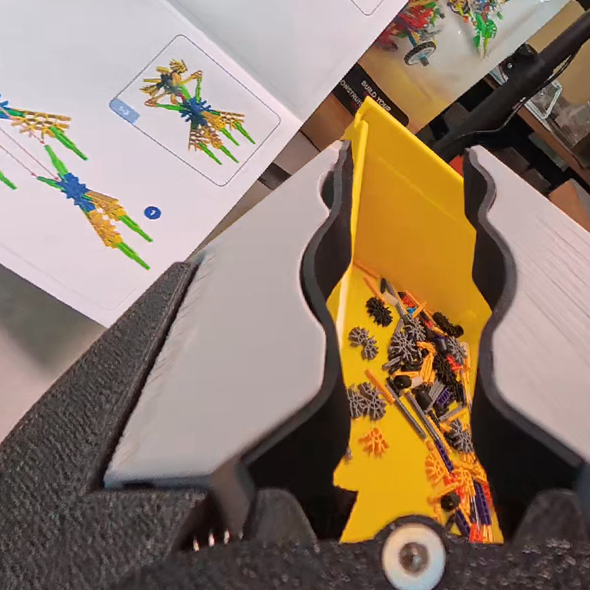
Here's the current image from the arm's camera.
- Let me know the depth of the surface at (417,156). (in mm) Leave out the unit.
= 341
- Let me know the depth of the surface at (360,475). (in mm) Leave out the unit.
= 298
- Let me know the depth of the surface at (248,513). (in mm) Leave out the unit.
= 72
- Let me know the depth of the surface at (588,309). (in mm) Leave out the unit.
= 79
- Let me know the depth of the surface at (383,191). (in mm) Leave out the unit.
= 362
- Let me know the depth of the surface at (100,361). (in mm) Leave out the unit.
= 86
